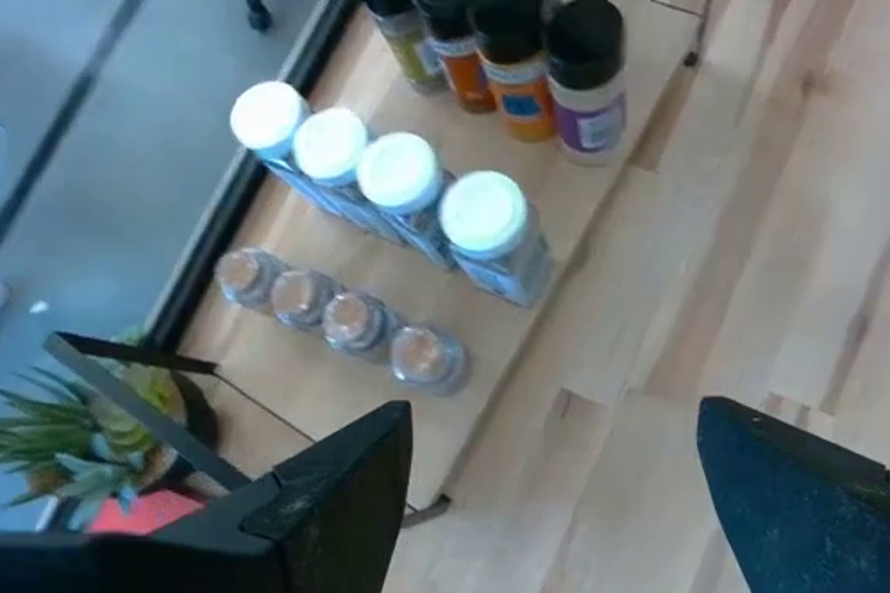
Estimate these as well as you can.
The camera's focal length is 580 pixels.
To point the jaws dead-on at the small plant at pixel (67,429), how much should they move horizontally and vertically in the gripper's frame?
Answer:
left: 31 cm, down: 15 cm
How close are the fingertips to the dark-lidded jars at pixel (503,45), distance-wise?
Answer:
about 28 cm
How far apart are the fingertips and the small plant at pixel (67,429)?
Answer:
about 42 cm
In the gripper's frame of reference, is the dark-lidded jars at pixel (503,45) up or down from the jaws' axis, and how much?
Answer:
up: 9 cm
